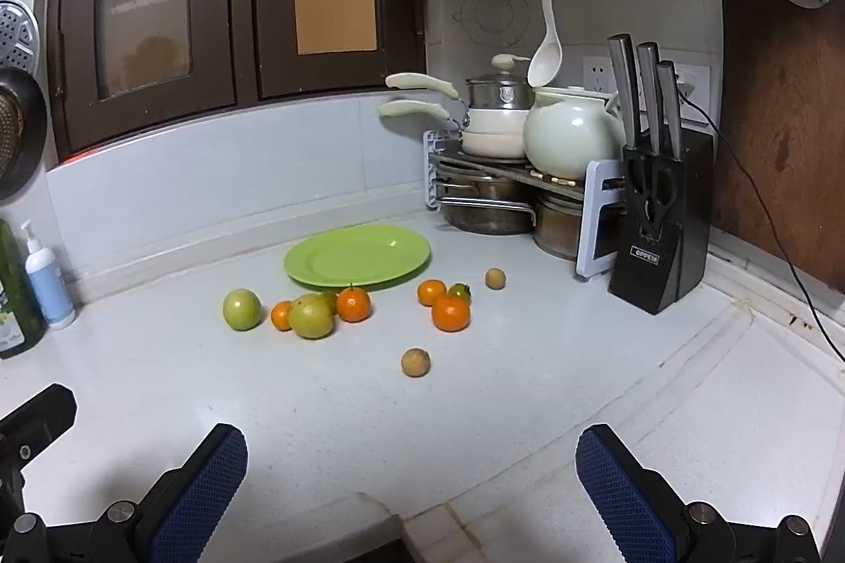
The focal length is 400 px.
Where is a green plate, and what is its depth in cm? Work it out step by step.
Pixel: (372, 254)
Endpoints: (284, 261), (429, 249)
Span in pixels = √((429 − 284)² + (261 − 249)²) = 145 px
Actual span ≈ 22.2 cm
Distance = focal length × actual span ÷ span in pixels = 400 × 22.2 ÷ 145 = 61.2 cm
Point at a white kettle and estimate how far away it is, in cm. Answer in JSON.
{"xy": [574, 128], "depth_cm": 46.1}
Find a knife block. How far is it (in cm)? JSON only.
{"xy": [660, 260], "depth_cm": 42.3}
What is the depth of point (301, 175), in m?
0.689
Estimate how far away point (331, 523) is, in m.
0.243
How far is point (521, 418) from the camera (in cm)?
32.3
